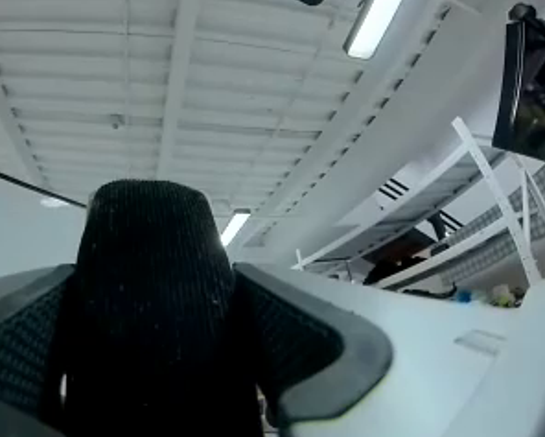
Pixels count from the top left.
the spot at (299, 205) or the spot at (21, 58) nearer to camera the spot at (21, 58)
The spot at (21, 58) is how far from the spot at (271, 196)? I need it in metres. 3.38 m
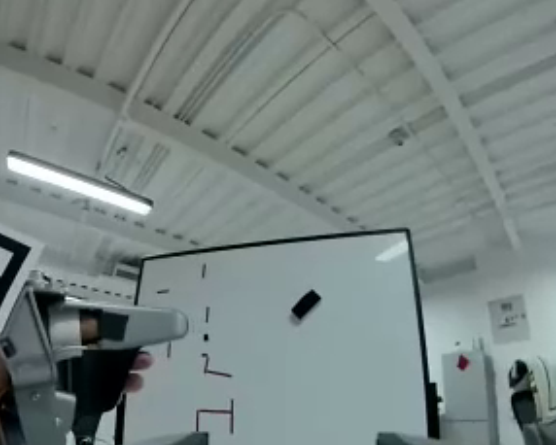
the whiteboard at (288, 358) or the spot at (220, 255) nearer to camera the whiteboard at (288, 358)
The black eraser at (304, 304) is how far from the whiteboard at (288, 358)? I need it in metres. 0.20 m
